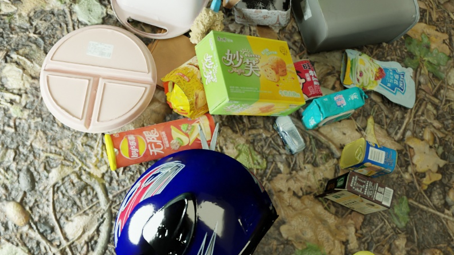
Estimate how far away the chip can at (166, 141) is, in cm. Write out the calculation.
Edge pixels: (106, 151), (214, 129)
Actual span across the view ≈ 21.9 cm
Apparent span = √((214 − 106)² + (151 − 129)²) = 110 px
Focal length ≈ 530 px
Distance from the camera = focal length × actual span / apparent span = 530 × 21.9 / 110 = 105.5 cm
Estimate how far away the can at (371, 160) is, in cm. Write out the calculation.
Edge pixels: (342, 150), (395, 165)
Actual span across the view ≈ 11.9 cm
Apparent span = √((395 − 342)² + (165 − 150)²) = 55 px
Distance from the camera = focal length × actual span / apparent span = 530 × 11.9 / 55 = 114.7 cm
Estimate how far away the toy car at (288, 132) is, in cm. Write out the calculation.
Edge pixels: (279, 116), (299, 152)
Actual span across the view ≈ 8.9 cm
Apparent span = √((299 − 279)² + (152 − 116)²) = 41 px
Distance from the camera = focal length × actual span / apparent span = 530 × 8.9 / 41 = 115.0 cm
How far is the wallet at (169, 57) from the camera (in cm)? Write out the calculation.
Edge pixels: (152, 42), (162, 87)
Actual span across the view ≈ 9.9 cm
Apparent span = √((162 − 152)² + (87 − 42)²) = 46 px
Distance from the camera = focal length × actual span / apparent span = 530 × 9.9 / 46 = 114.1 cm
